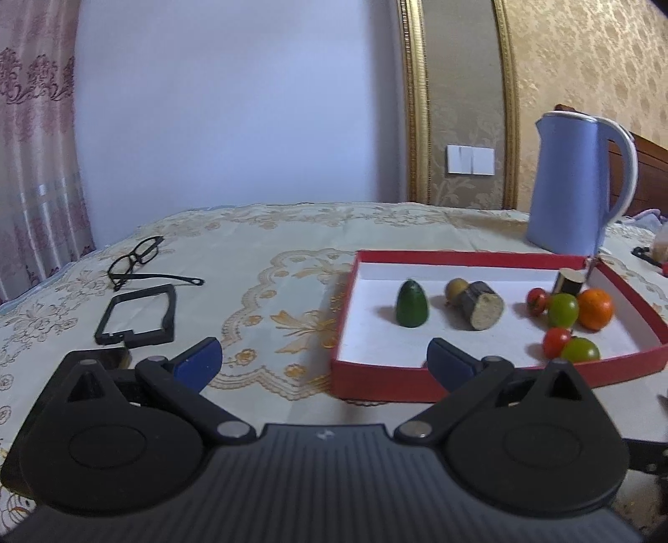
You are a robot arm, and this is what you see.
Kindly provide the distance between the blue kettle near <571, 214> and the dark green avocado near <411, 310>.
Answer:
~35 centimetres
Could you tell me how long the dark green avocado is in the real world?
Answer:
It's about 4 centimetres long.
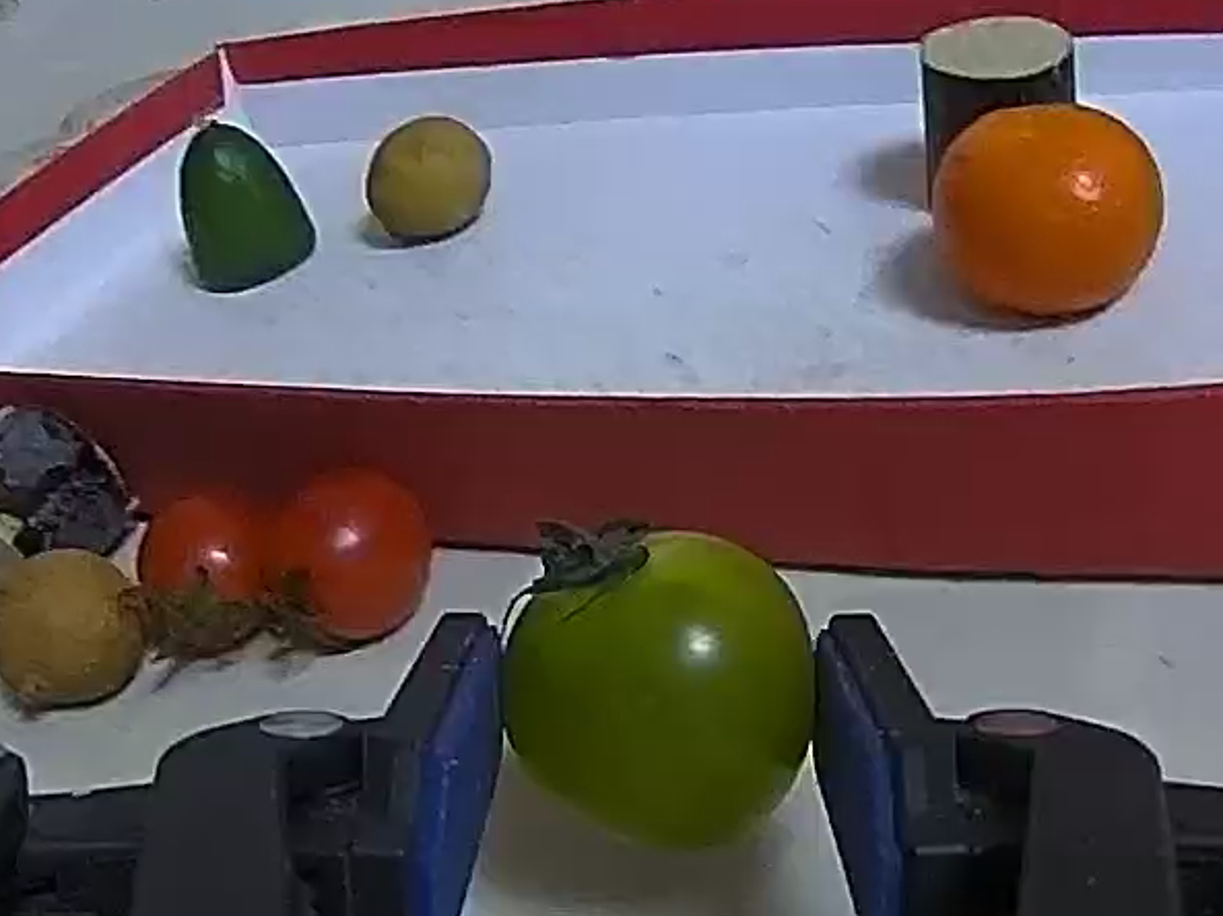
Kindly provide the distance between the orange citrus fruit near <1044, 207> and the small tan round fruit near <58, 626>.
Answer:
~18 centimetres
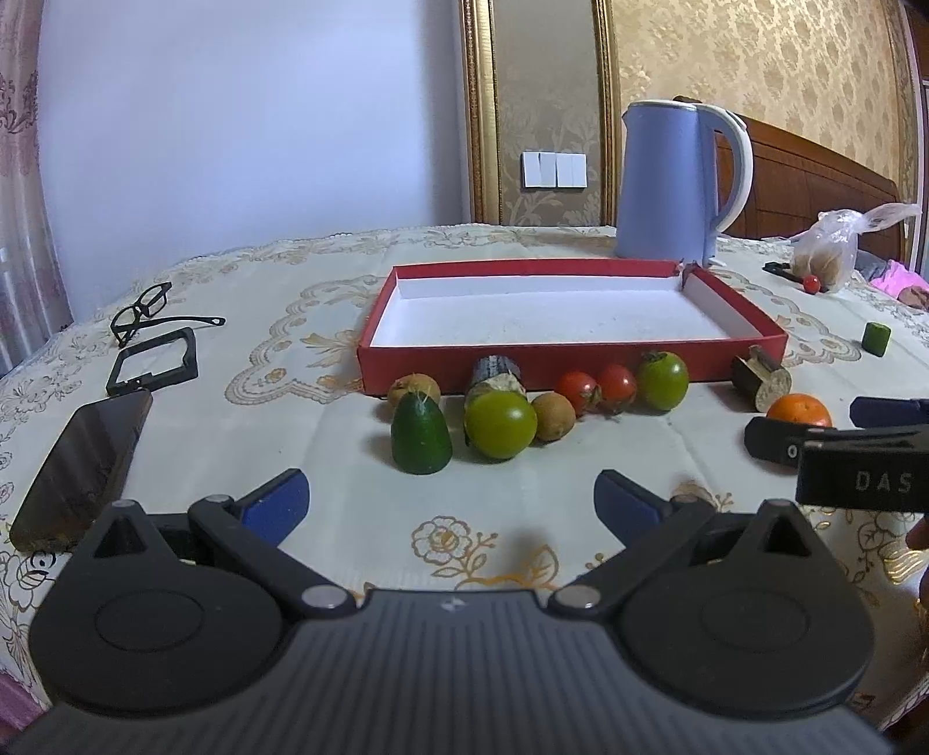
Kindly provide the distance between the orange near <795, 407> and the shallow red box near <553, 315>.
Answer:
~23 centimetres
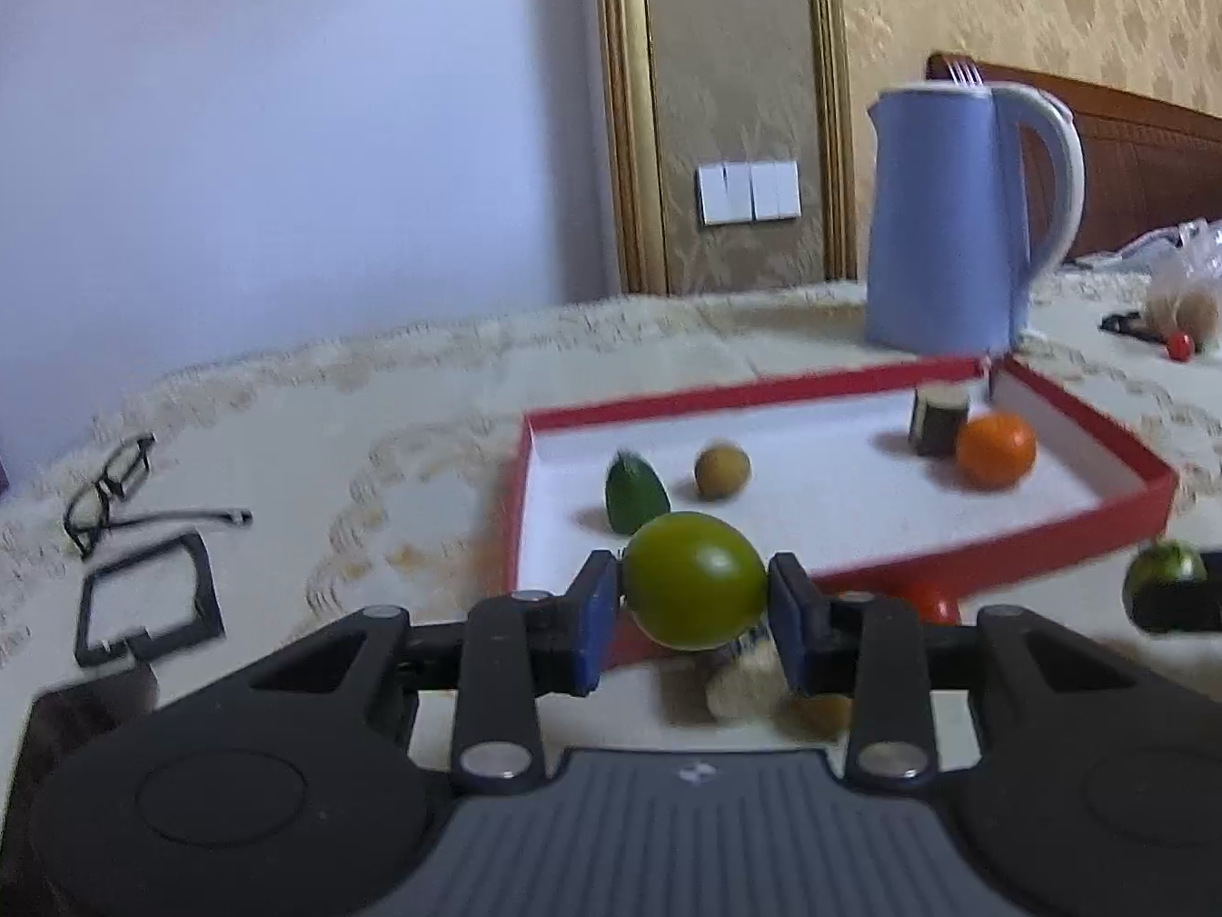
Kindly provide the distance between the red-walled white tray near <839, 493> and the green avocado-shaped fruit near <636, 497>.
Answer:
~11 centimetres
